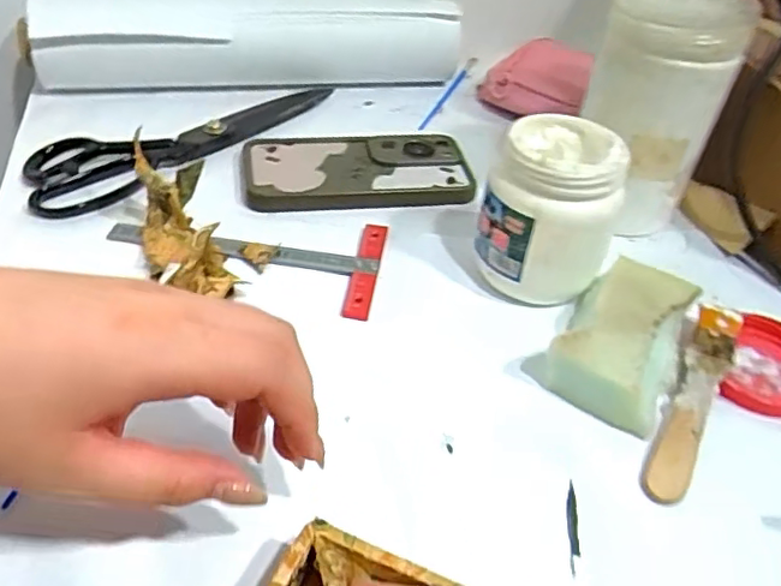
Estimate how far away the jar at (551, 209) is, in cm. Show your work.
Opposite edges: (579, 117), (520, 302)
Real span parallel to the image plane: about 11.4 cm
Span in the image = sqrt((579 - 520)^2 + (302 - 117)^2) = 194 px
Focal length: about 690 px
Depth = focal length * real span / span in the image = 690 * 11.4 / 194 = 40.5 cm
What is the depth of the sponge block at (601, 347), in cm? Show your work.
Opposite edges: (650, 265), (585, 412)
Real span parallel to the image plane: about 8.8 cm
Span in the image = sqrt((650 - 585)^2 + (412 - 265)^2) = 161 px
Depth = focal length * real span / span in the image = 690 * 8.8 / 161 = 37.7 cm
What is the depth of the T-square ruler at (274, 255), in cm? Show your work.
Opposite edges: (106, 237), (386, 239)
Real span parallel to the image plane: about 17.4 cm
Span in the image = sqrt((386 - 106)^2 + (239 - 237)^2) = 280 px
Depth = focal length * real span / span in the image = 690 * 17.4 / 280 = 42.9 cm
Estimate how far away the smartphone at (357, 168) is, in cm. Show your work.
Opposite edges: (239, 174), (469, 167)
Real span parallel to the image plane: about 16.6 cm
Span in the image = sqrt((469 - 239)^2 + (174 - 167)^2) = 230 px
Depth = focal length * real span / span in the image = 690 * 16.6 / 230 = 49.8 cm
